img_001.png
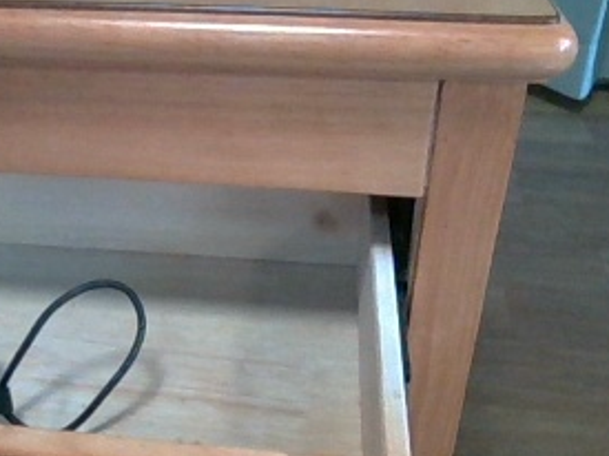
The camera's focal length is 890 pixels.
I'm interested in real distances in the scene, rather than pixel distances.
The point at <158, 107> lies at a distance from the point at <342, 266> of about 8.0in.
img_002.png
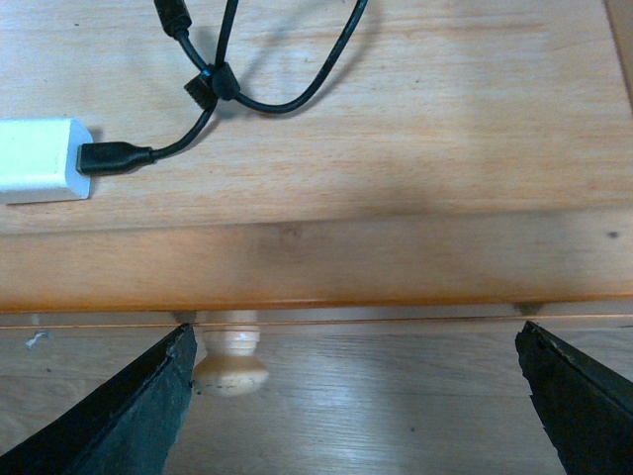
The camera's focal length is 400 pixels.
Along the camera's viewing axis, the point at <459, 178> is 6.7in out.
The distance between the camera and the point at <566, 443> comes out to 3.3in.
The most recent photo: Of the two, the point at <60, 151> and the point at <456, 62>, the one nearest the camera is the point at <60, 151>.
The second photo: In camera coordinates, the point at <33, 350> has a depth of 19.6in.
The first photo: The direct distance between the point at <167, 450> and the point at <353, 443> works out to 6.8in.
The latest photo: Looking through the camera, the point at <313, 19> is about 8.0in away.
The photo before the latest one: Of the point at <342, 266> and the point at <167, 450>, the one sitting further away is the point at <342, 266>.
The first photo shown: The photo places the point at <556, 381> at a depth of 37.3in.
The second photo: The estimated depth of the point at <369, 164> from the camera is 6.8in.
